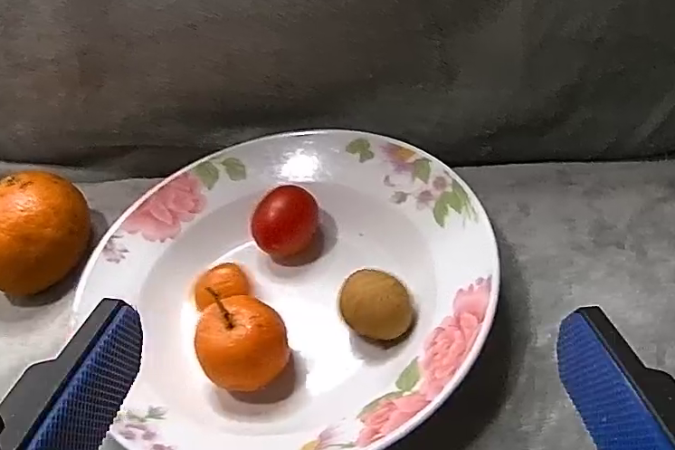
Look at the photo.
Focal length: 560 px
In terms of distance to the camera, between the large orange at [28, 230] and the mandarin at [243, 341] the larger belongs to the large orange.
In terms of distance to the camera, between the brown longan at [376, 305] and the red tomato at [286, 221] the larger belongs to the red tomato.
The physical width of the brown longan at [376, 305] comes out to 32 millimetres.
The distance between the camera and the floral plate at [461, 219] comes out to 224 millimetres.
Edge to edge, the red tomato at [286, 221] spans 33 millimetres.
